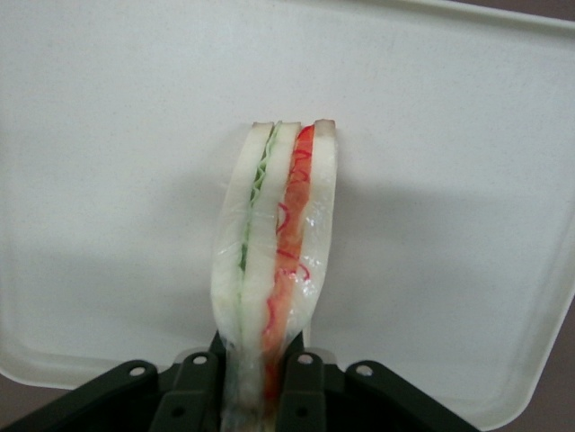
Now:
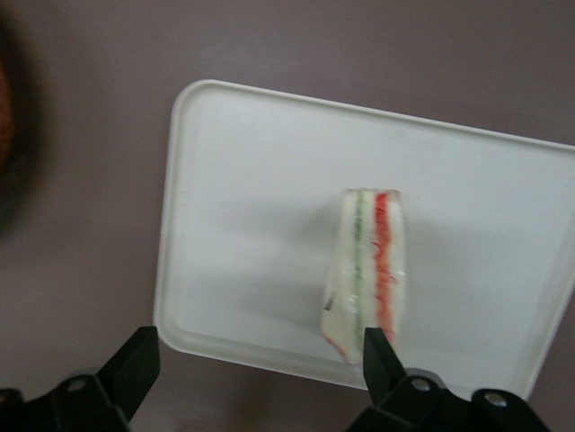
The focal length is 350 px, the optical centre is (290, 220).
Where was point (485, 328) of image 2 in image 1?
[470, 320]
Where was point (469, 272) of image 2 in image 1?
[446, 243]
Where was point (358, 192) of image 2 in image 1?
[271, 127]
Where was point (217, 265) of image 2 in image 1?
[69, 255]
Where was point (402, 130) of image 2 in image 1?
[334, 16]
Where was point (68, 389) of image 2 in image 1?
on the gripper
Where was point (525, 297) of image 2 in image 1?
[525, 274]
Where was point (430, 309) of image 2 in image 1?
[392, 299]
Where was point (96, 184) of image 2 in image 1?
out of view
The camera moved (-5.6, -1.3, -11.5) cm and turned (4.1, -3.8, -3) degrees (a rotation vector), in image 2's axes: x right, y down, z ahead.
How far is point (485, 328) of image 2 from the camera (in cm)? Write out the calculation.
Match in image 1: (470, 320)
Lens distortion: small
With the camera's turn undone = (470, 320) rotated by (-4.1, 3.8, 3) degrees = (499, 363)
Parallax in y = 363 - 328 = 35 px
Pixels from centre = 363 - 220 = 143 px
Depth = (focal length · move down - pixels from centre · move ahead) / parallax = (350 · (-1.3) - 143 · (-11.5)) / 35 = (-455 - (-1644.5)) / 35 = 1189.5 / 35 = 34.0 cm
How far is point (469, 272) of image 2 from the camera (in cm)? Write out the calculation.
Match in image 1: (446, 243)
Lens distortion: small
With the camera's turn undone = (446, 243) rotated by (-4.1, 3.8, 3) degrees = (474, 279)
Parallax in y = 279 - 272 = 7 px, too small to triangulate
Depth by eye ≈ 32.4 cm
